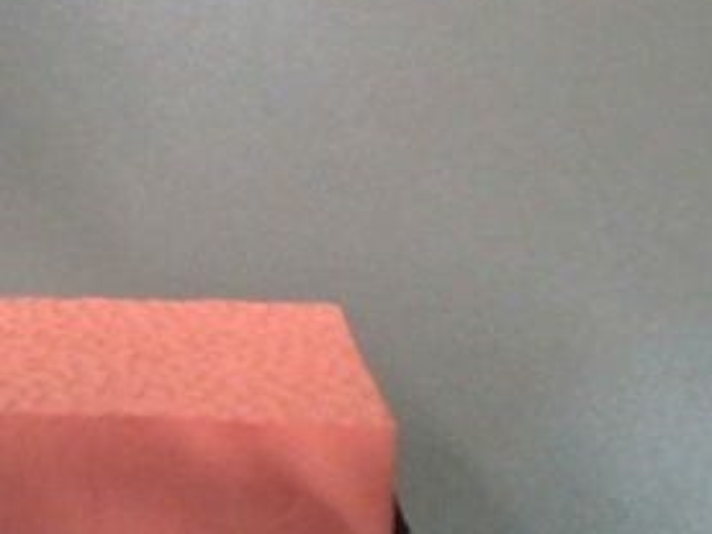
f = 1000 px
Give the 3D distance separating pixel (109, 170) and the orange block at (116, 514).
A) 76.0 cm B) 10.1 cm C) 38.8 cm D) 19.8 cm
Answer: D
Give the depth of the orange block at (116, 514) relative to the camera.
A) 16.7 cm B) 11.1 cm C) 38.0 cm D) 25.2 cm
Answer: B
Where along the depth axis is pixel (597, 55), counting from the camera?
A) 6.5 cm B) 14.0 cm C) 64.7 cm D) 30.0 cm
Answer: D
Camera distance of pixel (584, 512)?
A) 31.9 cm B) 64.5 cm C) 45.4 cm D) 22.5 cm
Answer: A
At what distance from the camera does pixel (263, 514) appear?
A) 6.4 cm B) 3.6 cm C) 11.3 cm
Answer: C
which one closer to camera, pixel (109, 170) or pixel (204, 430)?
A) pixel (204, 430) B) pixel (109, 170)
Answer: A
